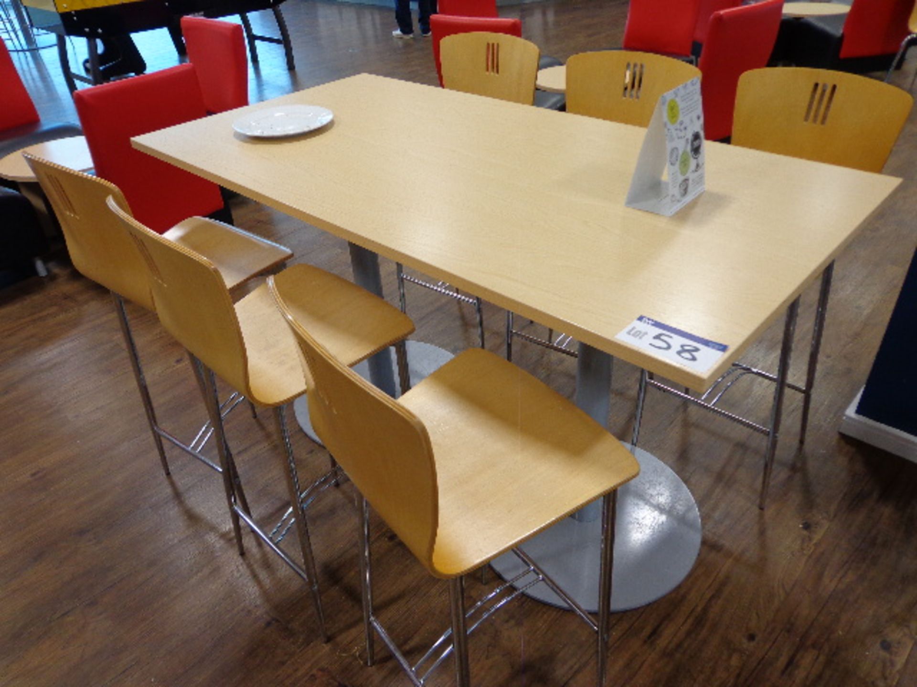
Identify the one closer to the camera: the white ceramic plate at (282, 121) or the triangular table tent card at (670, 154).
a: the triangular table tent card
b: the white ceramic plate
a
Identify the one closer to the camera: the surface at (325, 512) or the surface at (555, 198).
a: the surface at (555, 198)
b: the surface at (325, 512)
a
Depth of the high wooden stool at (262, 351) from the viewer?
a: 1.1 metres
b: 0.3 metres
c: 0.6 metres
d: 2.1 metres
d
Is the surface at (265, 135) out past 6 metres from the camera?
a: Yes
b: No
b
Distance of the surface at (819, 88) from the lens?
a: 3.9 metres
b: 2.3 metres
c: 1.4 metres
b
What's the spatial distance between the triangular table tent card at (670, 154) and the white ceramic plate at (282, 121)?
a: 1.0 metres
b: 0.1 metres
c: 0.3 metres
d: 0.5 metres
a
